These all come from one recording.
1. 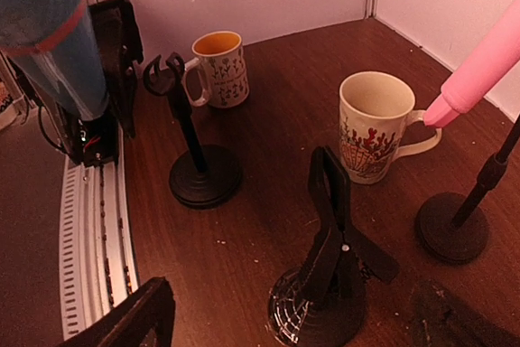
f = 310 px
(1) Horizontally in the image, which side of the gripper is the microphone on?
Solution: right
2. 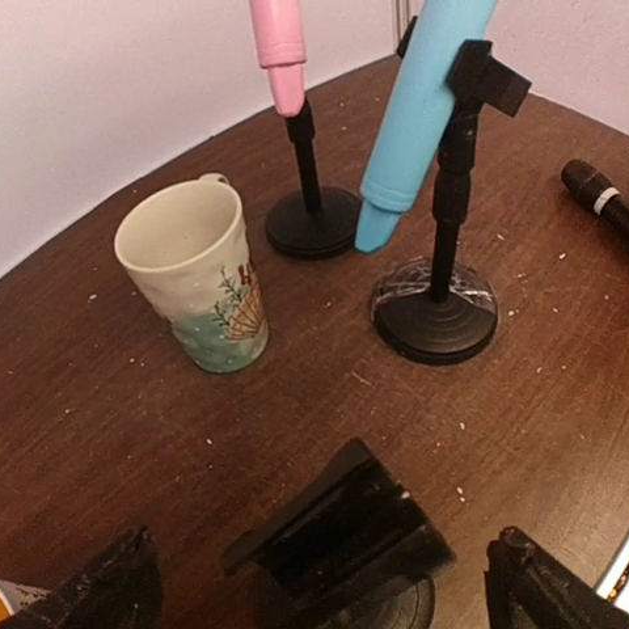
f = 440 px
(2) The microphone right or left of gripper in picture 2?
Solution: right
